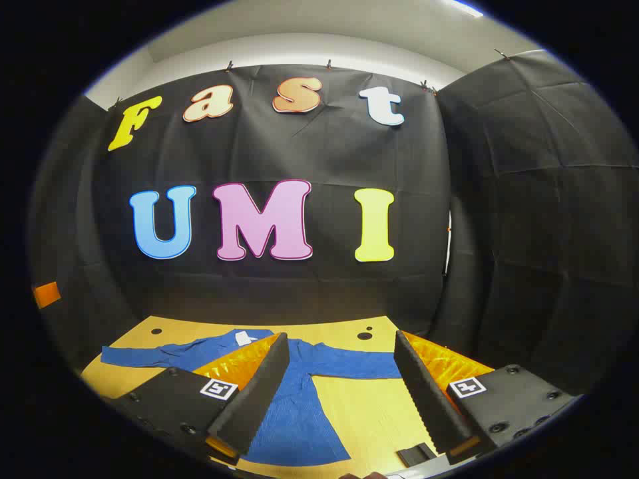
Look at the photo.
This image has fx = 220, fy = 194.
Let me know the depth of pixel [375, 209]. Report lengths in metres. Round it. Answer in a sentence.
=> Along the camera's viewing axis, pixel [375, 209] is 0.79 meters out.
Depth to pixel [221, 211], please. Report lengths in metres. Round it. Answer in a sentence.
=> Pixel [221, 211] lies at roughly 0.72 meters from the camera.
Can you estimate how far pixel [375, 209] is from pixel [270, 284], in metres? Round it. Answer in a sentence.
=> The straight-line distance between pixel [270, 284] and pixel [375, 209] is 0.51 meters.
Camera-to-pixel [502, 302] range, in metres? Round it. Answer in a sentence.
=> From where the picture was taken, pixel [502, 302] is about 0.58 meters away.
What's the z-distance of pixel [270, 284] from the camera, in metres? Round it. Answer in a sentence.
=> The depth of pixel [270, 284] is 0.78 meters.
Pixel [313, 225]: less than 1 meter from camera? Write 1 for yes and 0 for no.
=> 1
